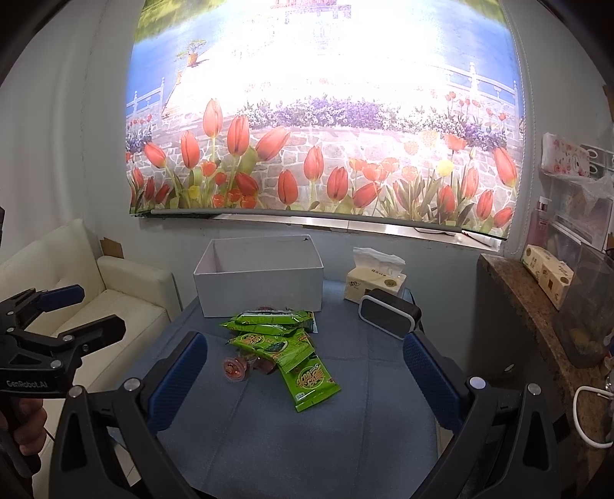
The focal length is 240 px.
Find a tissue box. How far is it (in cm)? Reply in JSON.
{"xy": [361, 279], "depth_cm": 55.2}
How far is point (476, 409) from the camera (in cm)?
4.9
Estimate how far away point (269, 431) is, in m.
0.292
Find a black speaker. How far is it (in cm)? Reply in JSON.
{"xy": [391, 314], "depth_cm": 46.7}
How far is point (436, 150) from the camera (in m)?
0.515
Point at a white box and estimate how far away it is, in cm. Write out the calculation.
Location: (240, 274)
Edge pixels: (194, 279), (322, 273)
Apparent size = √((322 - 194)² + (279 - 273)²) = 128 px
Physical size ≈ 28.1 cm
Depth = focal length × physical size / apparent size = 240 × 28.1 / 128 = 52.7 cm
